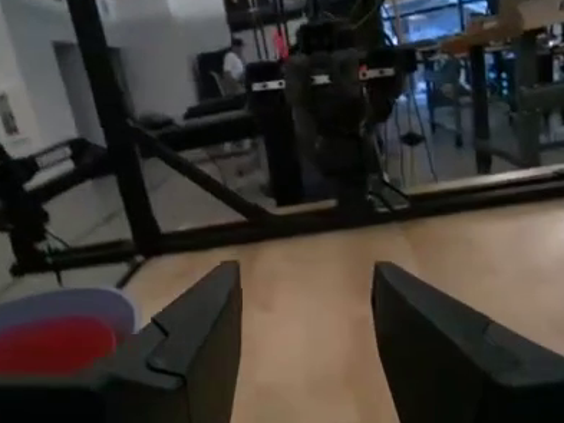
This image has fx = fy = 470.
camera to pixel 185,3 longer than camera to pixel 287,396? Yes
Estimate depth: pixel 60,91. Tell me briefly. From the lens, pixel 60,91 is about 5.15 m away.
From this vantage point, how far off is pixel 482,364? Tell me briefly. In this image, the depth of pixel 482,364 is roughly 0.06 m.
